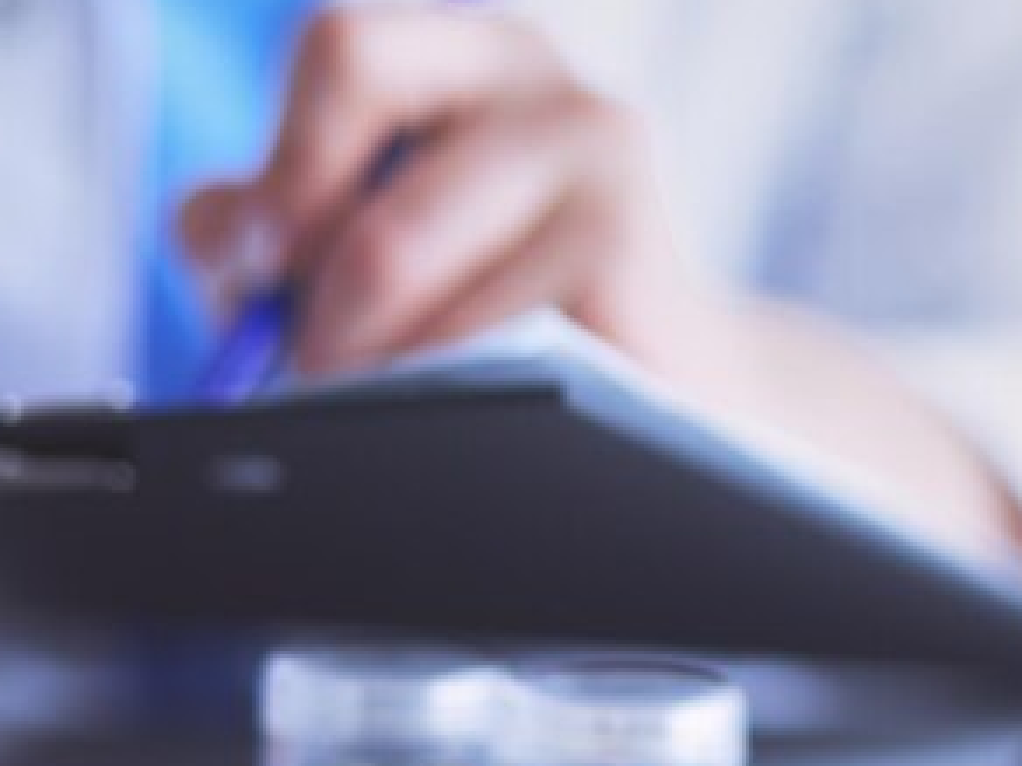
Query: Let me know the depth of the pill jar lid @ [621, 715]. Roughly is fine.
Result: 28 inches
